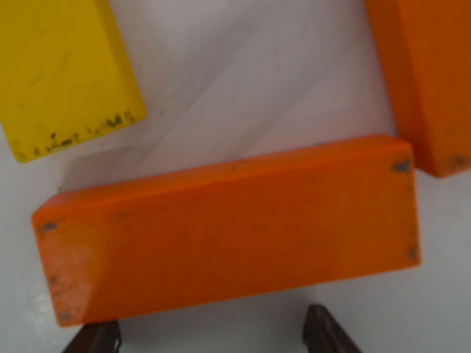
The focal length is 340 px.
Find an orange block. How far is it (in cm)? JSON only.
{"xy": [295, 218], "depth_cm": 8.2}
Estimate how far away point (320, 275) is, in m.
0.084
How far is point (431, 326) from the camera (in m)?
0.100
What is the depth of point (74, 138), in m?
0.079
